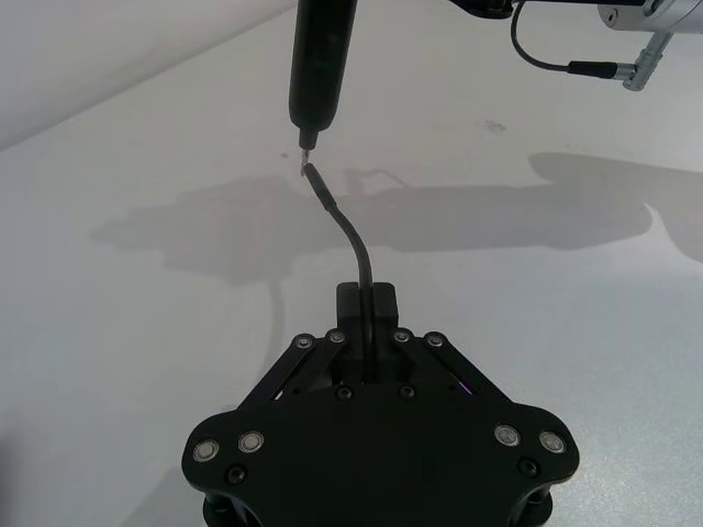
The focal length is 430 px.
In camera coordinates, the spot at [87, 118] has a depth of 13.2 inches.
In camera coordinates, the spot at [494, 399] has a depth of 4.4 inches.
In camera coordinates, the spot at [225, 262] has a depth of 9.6 inches.
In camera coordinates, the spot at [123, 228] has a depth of 10.1 inches.
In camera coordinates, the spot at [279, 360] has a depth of 5.5 inches.
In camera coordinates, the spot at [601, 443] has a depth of 7.4 inches.
